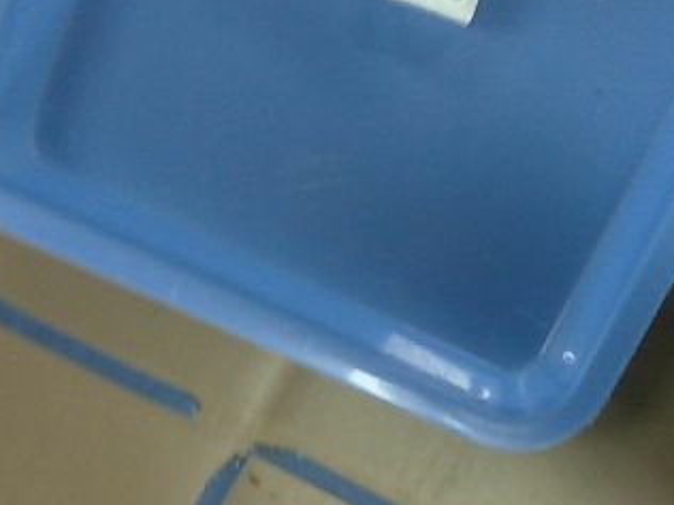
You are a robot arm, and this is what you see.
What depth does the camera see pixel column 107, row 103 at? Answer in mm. Approximately 393 mm
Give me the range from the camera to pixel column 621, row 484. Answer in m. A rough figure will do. Approximately 0.40 m
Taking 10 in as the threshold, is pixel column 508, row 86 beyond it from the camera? Yes
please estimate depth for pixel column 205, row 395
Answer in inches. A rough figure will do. Approximately 16 in
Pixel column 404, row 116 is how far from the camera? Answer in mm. Approximately 384 mm
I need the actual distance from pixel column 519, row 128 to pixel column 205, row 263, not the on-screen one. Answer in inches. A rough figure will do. Approximately 5 in
